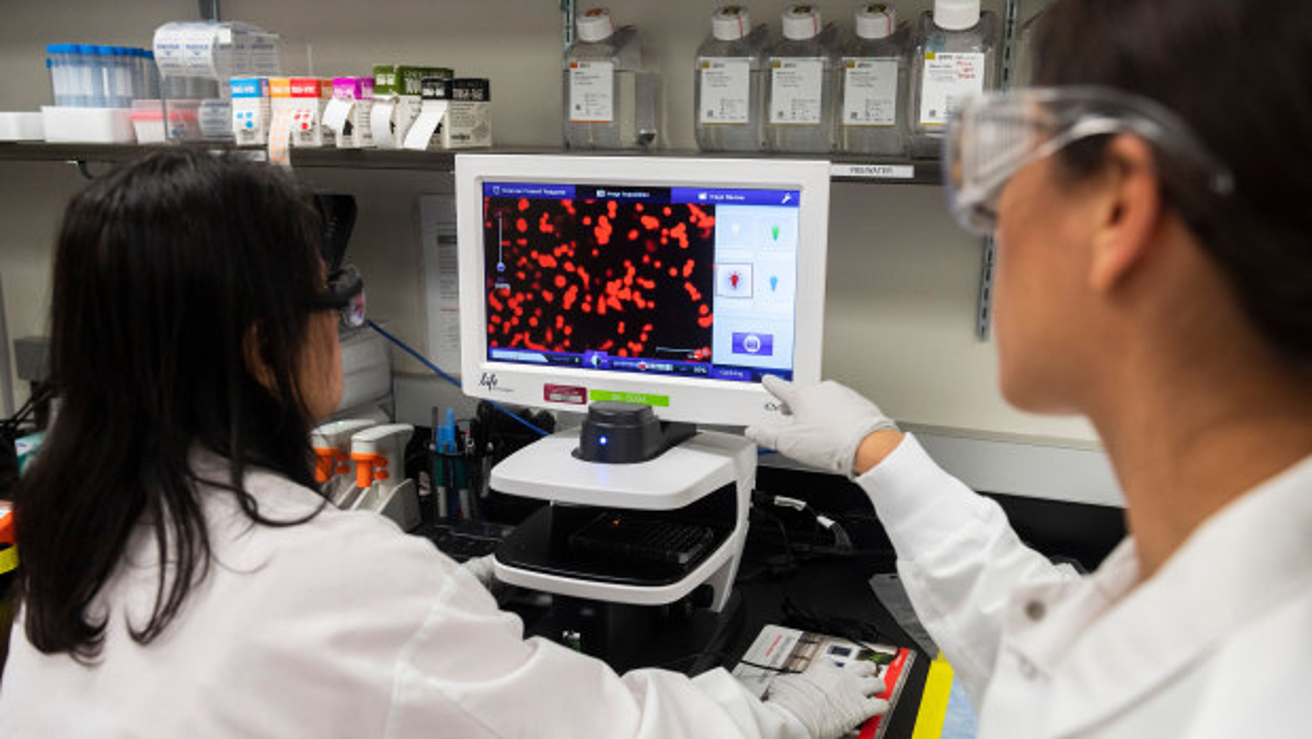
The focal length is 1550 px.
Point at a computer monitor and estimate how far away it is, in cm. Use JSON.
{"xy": [642, 282], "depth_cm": 155.1}
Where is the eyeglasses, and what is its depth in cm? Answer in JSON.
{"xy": [1052, 130], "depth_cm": 92.4}
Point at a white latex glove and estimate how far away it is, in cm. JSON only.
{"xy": [820, 424], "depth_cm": 144.2}
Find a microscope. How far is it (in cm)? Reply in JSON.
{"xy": [631, 532], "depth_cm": 149.9}
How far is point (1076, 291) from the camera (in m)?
0.938
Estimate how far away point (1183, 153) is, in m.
0.864
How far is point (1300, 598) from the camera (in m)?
0.898
